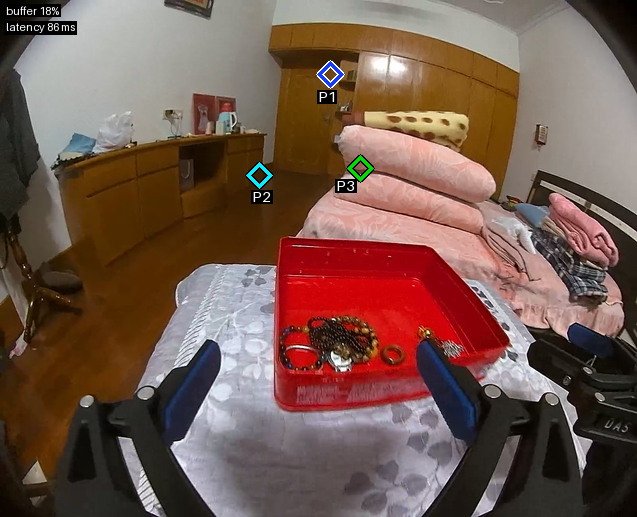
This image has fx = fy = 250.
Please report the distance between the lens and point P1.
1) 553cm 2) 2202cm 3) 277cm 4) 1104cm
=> 3
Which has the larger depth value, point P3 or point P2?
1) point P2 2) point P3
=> 1
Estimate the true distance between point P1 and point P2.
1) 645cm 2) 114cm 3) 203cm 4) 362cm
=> 3
